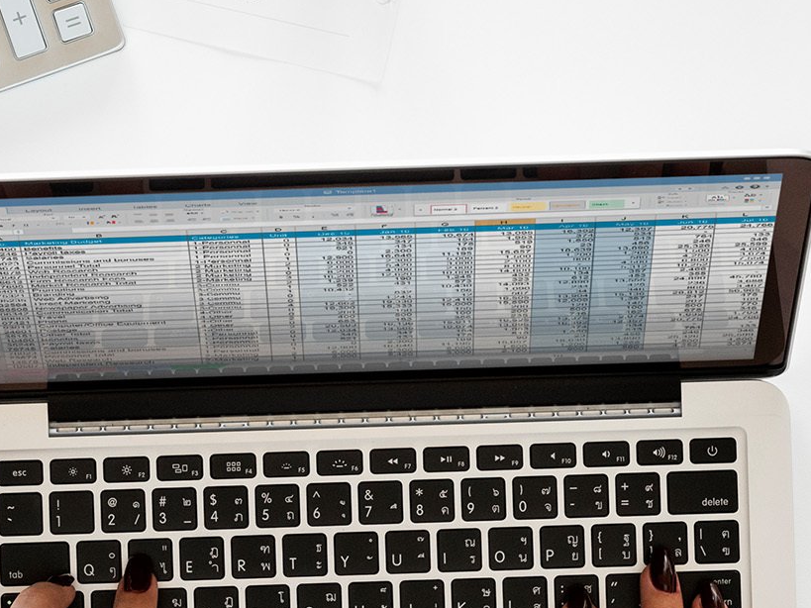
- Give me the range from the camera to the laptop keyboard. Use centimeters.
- approximately 63.0 cm
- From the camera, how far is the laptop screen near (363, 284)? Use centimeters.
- approximately 59.6 cm
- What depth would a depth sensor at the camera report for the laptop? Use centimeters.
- approximately 63.1 cm
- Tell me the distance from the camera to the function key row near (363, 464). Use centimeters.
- approximately 63.1 cm
